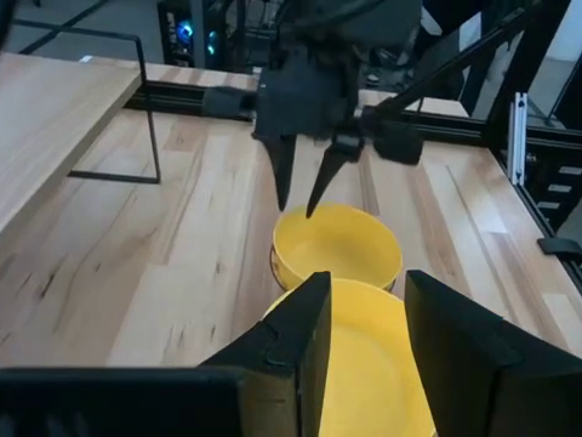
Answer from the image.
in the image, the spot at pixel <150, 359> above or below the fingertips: Below
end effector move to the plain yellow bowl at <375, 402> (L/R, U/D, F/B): Right 1.6 cm; down 14.8 cm; forward 11.0 cm
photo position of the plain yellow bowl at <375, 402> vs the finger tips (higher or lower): Lower
